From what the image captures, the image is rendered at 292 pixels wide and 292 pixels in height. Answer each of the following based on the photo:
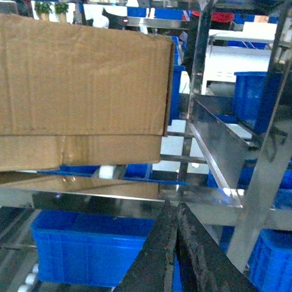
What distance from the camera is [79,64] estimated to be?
0.33 metres

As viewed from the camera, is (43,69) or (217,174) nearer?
(43,69)

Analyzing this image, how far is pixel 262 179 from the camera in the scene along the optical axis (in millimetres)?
297

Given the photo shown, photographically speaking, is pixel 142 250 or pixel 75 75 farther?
pixel 75 75

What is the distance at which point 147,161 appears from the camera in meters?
0.40

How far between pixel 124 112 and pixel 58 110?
3.60 inches

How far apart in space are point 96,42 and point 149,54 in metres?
0.07

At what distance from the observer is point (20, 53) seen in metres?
0.30

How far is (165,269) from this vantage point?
6.3cm

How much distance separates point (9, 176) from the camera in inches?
13.82

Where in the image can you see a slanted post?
(269, 152)

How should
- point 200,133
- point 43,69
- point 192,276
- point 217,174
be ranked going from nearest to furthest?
point 192,276, point 43,69, point 217,174, point 200,133

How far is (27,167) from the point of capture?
352 millimetres

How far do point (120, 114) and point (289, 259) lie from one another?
0.52m

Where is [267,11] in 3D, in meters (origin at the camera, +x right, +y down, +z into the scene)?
(0.413, -0.459, 0.824)

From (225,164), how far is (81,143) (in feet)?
0.92

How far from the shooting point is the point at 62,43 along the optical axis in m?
0.31

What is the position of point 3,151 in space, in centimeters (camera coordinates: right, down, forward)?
(-19.6, 0.7, 33.8)
